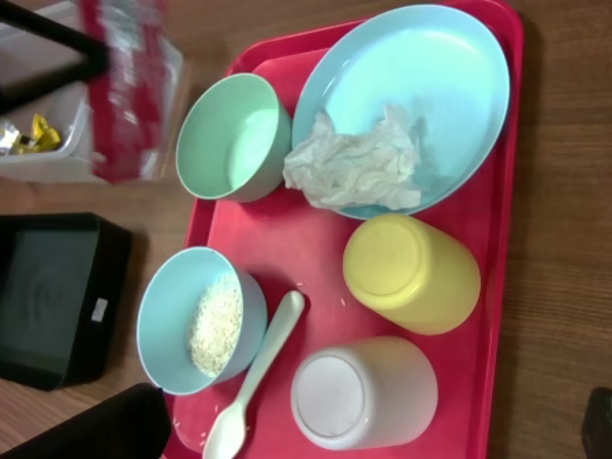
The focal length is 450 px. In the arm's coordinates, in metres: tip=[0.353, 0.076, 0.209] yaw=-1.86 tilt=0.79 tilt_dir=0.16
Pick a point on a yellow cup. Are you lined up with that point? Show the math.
Yellow cup: at (410, 271)
Spot straight below the gripper: (508, 381)
Gap right in the picture ~ -0.036 m
Gap up in the picture ~ 0.059 m
Picture right, in the arm's axes = (cos(yaw), sin(yaw)) = (cos(-1.86), sin(-1.86)) = (-0.285, -0.958)
Picture up, in the arm's axes = (-sin(yaw), cos(yaw)) = (0.958, -0.285)
Move = gap right * picture right + gap up * picture up = -0.036 * (-0.285, -0.958) + 0.059 * (0.958, -0.285) = (0.067, 0.018) m
Goal = tip + move = (0.353, 0.076) + (0.067, 0.018) = (0.420, 0.094) m
Length of the move = sqrt(0.067**2 + 0.018**2) = 0.069 m
Lined up (within 0.02 m)? 0.069 >= 0.02, so no
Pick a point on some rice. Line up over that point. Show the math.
Rice: at (213, 334)
Spot straight below the gripper: (508, 381)
Gap right in the picture ~ -0.248 m
Gap up in the picture ~ 0.036 m
Picture right, in the arm's axes = (cos(yaw), sin(yaw)) = (cos(-1.86), sin(-1.86)) = (-0.285, -0.958)
Picture up, in the arm's axes = (-sin(yaw), cos(yaw)) = (0.958, -0.285)
Move = gap right * picture right + gap up * picture up = -0.248 * (-0.285, -0.958) + 0.036 * (0.958, -0.285) = (0.105, 0.227) m
Goal = tip + move = (0.353, 0.076) + (0.105, 0.227) = (0.458, 0.303) m
Length of the move = sqrt(0.105**2 + 0.227**2) = 0.250 m
Already lined up (within 0.02 m)? 0.250 >= 0.02, so no
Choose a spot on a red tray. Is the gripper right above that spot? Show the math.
Red tray: at (280, 238)
Spot straight below the gripper: (508, 381)
Gap right in the picture ~ -0.188 m
Gap up in the picture ~ 0.119 m
Picture right, in the arm's axes = (cos(yaw), sin(yaw)) = (cos(-1.86), sin(-1.86)) = (-0.285, -0.958)
Picture up, in the arm's axes = (-sin(yaw), cos(yaw)) = (0.958, -0.285)
Move = gap right * picture right + gap up * picture up = -0.188 * (-0.285, -0.958) + 0.119 * (0.958, -0.285) = (0.168, 0.146) m
Goal = tip + move = (0.353, 0.076) + (0.168, 0.146) = (0.521, 0.222) m
Length of the move = sqrt(0.168**2 + 0.146**2) = 0.223 m
Lined up (within 0.02 m)? 0.223 >= 0.02, so no
